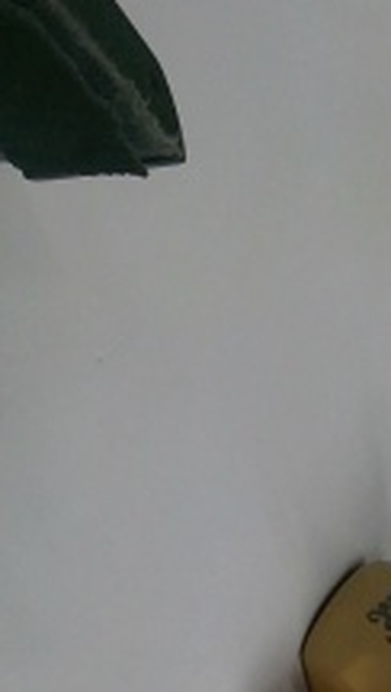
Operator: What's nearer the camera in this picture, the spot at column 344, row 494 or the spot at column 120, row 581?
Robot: spot at column 120, row 581
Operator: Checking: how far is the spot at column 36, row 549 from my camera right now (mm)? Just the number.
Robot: 191
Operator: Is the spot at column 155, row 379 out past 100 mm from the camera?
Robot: yes
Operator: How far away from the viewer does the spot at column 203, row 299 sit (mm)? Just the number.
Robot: 243
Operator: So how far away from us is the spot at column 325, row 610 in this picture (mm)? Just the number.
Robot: 305
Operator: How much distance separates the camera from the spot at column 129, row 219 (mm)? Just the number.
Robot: 217
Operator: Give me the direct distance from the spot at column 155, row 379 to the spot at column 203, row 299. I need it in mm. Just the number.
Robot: 35
